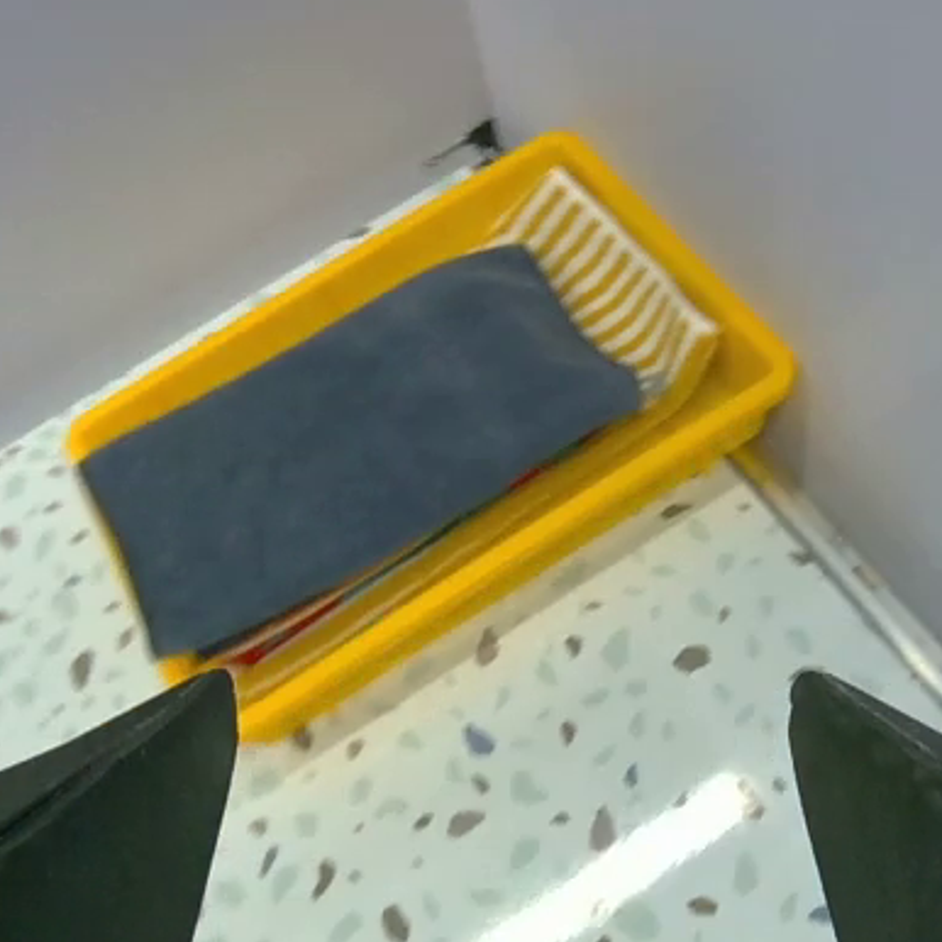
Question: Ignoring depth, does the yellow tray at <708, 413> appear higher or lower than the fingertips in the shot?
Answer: The yellow tray at <708, 413> is higher in the shot.

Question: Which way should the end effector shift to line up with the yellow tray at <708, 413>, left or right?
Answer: Pretty sure it's right.

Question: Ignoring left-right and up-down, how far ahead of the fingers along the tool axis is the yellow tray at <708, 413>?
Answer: 308 millimeters from the fingertips.

